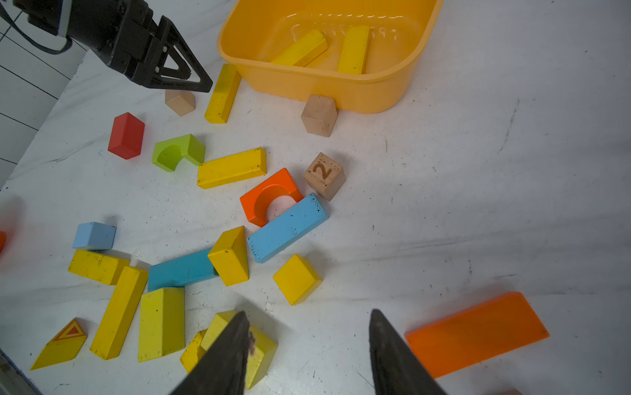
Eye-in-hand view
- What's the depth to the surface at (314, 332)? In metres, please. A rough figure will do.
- approximately 0.21 metres
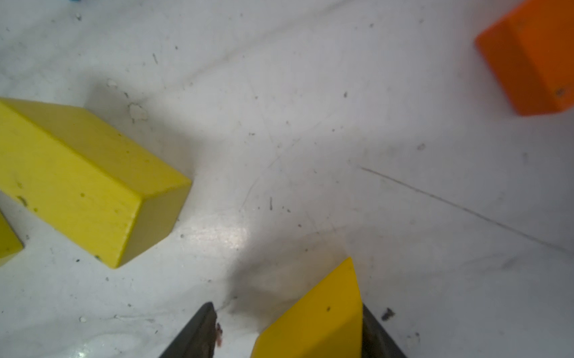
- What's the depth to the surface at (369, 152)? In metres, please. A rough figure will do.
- approximately 0.08 metres
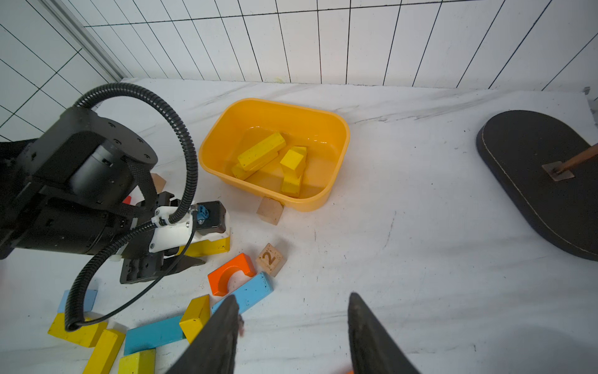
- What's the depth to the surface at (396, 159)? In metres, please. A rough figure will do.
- approximately 0.36 metres
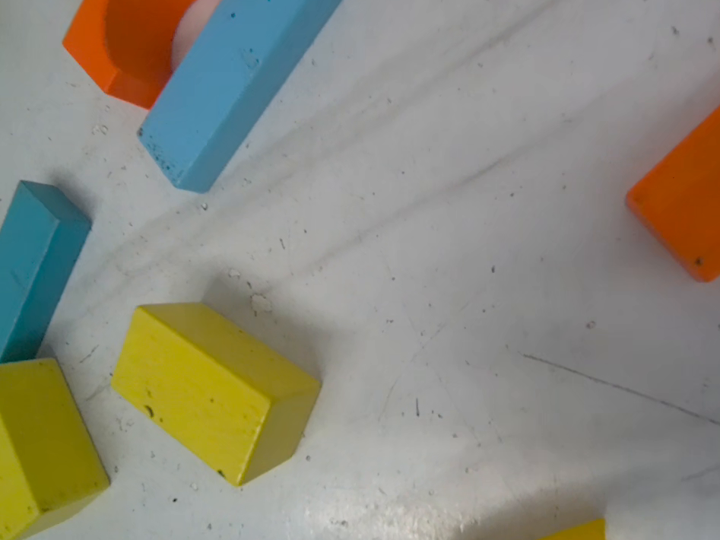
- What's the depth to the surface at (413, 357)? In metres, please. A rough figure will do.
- approximately 0.16 metres
